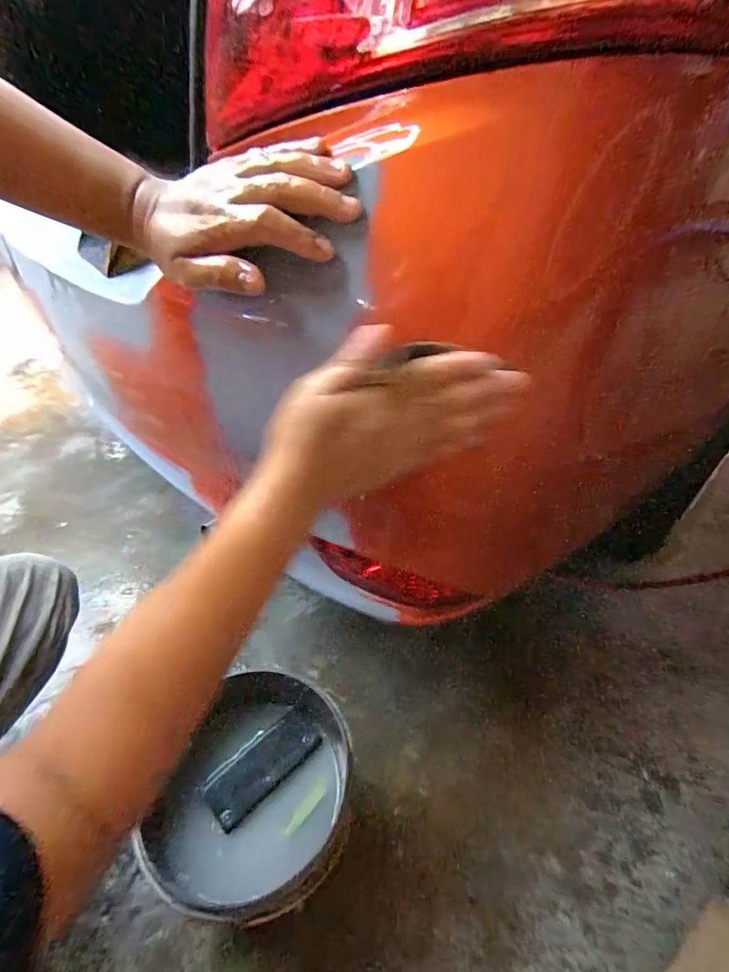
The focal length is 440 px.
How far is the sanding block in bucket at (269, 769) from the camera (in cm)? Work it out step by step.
Opposite edges: (212, 814), (312, 717)
Actual size ≈ 17.5 cm
Size in the image = √((312 − 212)² + (814 − 717)²) = 139 px
Distance = focal length × actual size ÷ size in the image = 440 × 17.5 ÷ 139 = 55.4 cm
